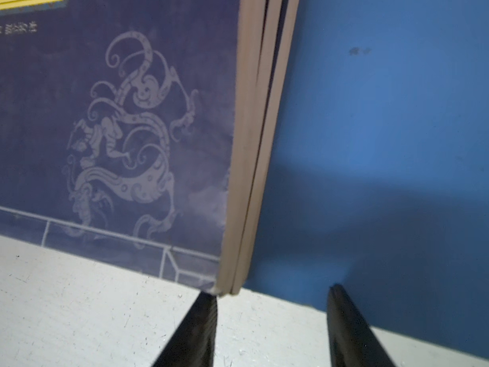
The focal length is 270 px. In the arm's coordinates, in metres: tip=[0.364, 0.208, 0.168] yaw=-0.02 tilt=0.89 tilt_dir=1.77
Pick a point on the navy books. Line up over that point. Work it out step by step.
Navy books: pixel (77, 95)
Spot straight below the gripper: (282, 291)
Gap right in the picture: about -0.063 m
Gap up in the picture: about 0.064 m
Picture right, in the arm's axes = (cos(yaw), sin(yaw)) = (cos(-0.02), sin(-0.02)) = (1.000, -0.020)
Picture up, in the arm's axes = (-sin(yaw), cos(yaw)) = (0.020, 1.000)
Move = gap right * picture right + gap up * picture up = -0.063 * (1.000, -0.020) + 0.064 * (0.020, 1.000) = (-0.062, 0.065) m
New position = tip + move = (0.364, 0.208) + (-0.062, 0.065) = (0.302, 0.273) m
Length of the move = sqrt((-0.062)^2 + 0.065^2) = 0.090 m
Already lined up (within 0.02 m)? 0.090 >= 0.02, so no
